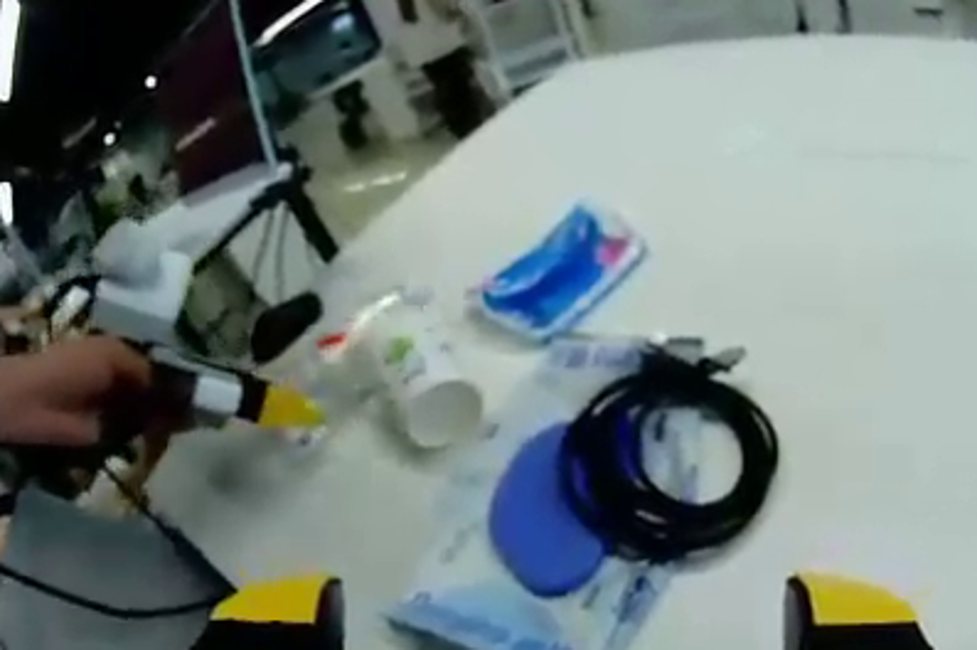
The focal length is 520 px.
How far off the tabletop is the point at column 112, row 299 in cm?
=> 18.9
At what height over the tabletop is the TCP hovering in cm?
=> 11.0
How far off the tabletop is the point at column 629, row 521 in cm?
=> 1.6
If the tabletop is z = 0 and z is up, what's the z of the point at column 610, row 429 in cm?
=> 1.8
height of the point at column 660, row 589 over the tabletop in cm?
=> 0.0
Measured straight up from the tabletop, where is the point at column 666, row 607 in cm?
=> 0.0
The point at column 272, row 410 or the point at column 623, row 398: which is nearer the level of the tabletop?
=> point at column 623, row 398
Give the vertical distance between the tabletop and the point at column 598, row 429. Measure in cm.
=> 1.8
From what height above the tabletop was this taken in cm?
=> 23.3
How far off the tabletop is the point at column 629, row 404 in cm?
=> 1.6
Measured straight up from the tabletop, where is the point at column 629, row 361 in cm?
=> 1.9
